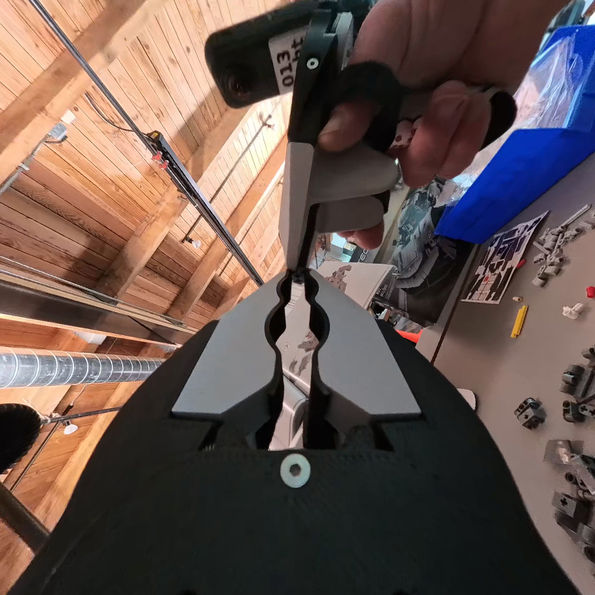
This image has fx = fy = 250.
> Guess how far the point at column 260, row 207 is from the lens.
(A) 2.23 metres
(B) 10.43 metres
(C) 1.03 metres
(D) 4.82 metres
D
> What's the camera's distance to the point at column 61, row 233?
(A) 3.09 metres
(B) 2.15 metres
B
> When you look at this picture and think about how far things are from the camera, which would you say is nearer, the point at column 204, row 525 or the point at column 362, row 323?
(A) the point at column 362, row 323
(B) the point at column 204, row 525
B
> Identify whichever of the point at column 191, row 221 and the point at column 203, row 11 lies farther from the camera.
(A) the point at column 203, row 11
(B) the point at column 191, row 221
B
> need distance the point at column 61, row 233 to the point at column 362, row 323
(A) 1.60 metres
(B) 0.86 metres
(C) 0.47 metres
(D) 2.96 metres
D
